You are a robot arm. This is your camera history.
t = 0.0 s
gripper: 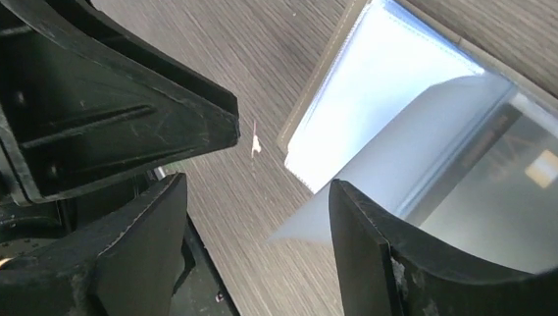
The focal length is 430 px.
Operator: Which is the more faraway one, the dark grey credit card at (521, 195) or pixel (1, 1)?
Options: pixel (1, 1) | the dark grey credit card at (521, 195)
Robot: the dark grey credit card at (521, 195)
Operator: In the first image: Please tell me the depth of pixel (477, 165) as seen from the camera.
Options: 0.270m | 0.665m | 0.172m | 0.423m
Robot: 0.172m
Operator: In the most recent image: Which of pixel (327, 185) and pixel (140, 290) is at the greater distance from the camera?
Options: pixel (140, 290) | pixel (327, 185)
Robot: pixel (327, 185)
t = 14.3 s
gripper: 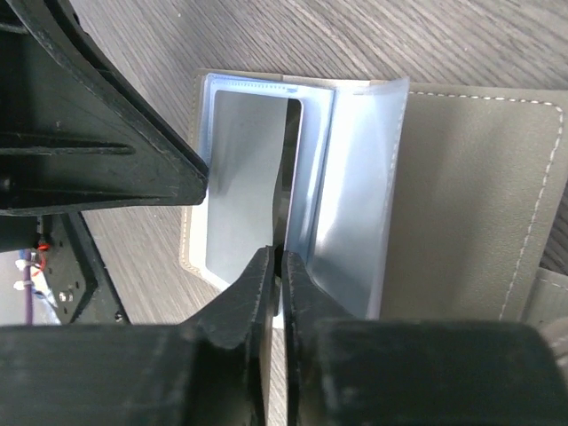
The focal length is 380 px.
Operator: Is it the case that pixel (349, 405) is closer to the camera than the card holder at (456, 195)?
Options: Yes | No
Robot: Yes
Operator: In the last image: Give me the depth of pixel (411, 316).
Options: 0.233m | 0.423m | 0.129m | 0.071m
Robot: 0.129m
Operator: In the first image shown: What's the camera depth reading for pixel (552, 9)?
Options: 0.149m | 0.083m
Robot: 0.149m
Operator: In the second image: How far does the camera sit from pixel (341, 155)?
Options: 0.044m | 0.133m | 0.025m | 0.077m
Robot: 0.133m
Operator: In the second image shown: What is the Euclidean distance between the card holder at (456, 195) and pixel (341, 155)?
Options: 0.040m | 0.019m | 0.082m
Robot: 0.040m
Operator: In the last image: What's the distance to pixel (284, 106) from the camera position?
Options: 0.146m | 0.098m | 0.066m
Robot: 0.146m
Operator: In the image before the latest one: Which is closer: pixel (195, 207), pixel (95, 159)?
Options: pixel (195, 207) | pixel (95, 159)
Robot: pixel (95, 159)
